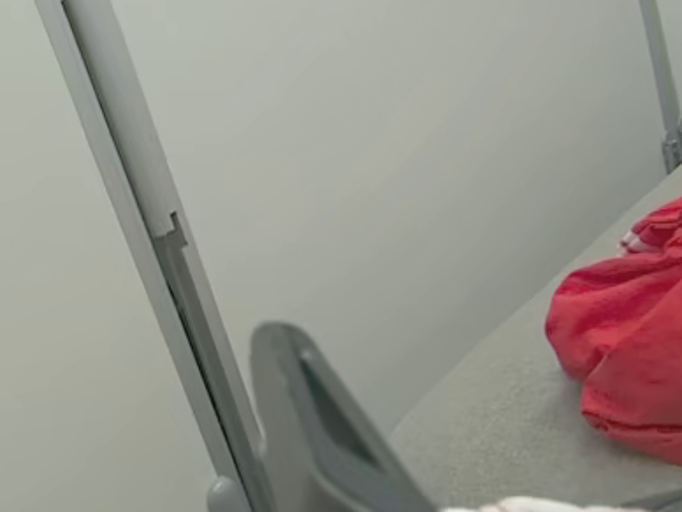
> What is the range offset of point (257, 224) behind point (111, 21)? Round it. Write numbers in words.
fourteen centimetres
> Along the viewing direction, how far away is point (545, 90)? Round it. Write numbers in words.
one hundred thirty-three centimetres
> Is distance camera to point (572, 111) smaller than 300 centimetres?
yes
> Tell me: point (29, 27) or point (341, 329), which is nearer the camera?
point (29, 27)
